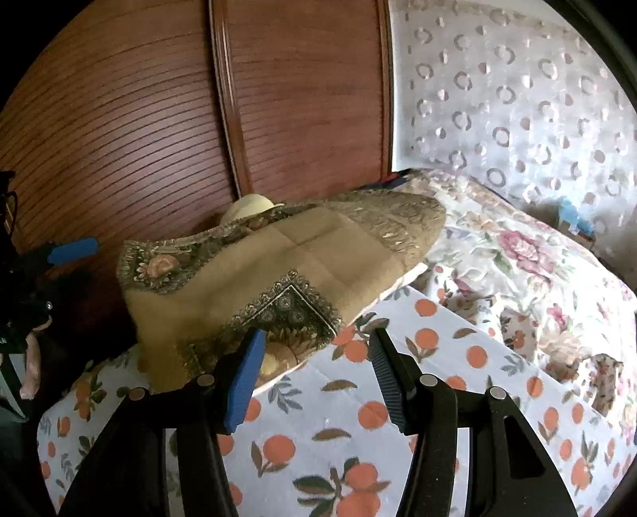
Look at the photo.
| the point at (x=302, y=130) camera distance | 34.2 inches. |
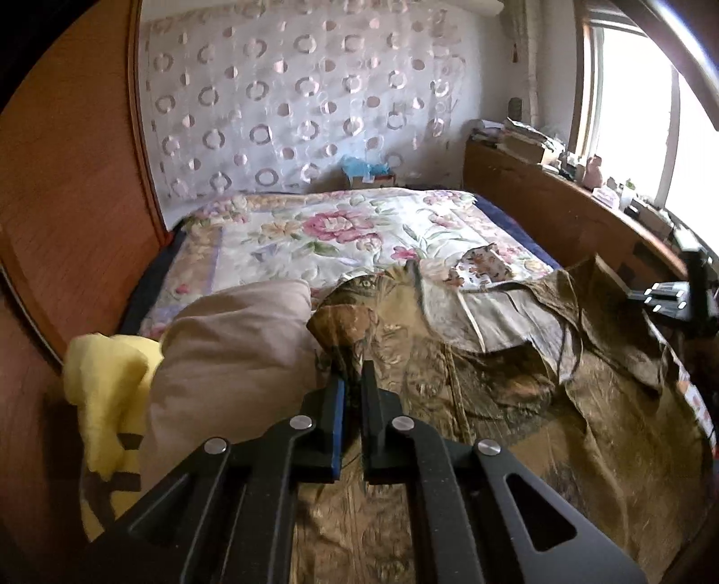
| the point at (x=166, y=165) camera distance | 55.7 inches. |
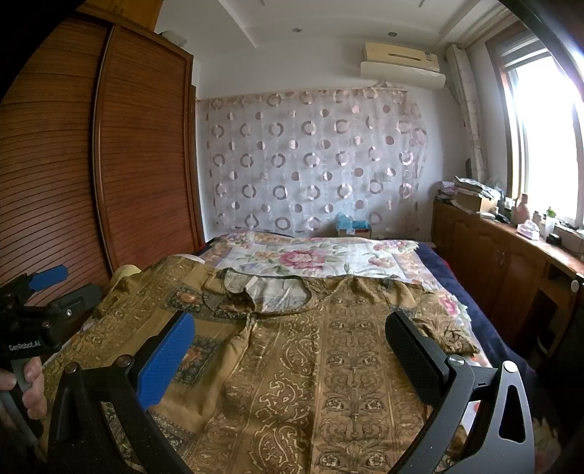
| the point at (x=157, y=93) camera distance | 33.0 inches. |
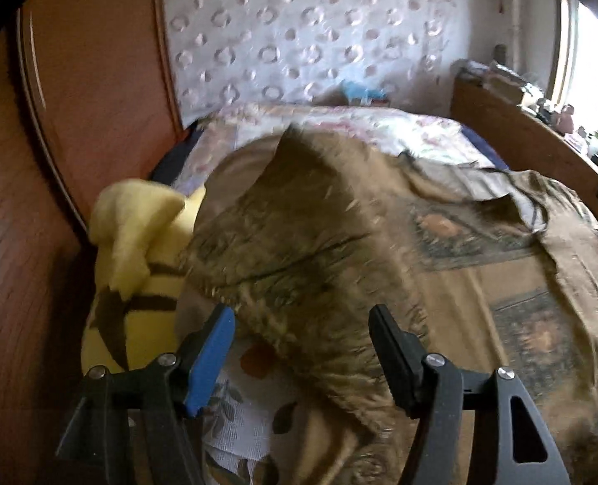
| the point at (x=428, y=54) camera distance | 57.9 inches. |
